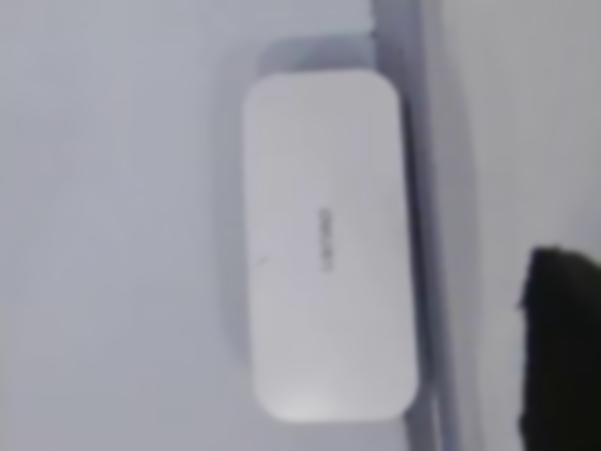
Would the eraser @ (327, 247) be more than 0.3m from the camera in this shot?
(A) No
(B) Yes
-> B
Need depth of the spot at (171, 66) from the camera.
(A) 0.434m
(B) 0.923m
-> A
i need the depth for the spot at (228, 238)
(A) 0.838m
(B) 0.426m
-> B
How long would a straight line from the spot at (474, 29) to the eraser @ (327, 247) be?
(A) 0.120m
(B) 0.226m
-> A
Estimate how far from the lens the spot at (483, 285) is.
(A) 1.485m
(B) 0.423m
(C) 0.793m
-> B
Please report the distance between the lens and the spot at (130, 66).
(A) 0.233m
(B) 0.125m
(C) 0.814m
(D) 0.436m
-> D
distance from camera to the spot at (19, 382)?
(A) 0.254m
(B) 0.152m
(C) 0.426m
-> C
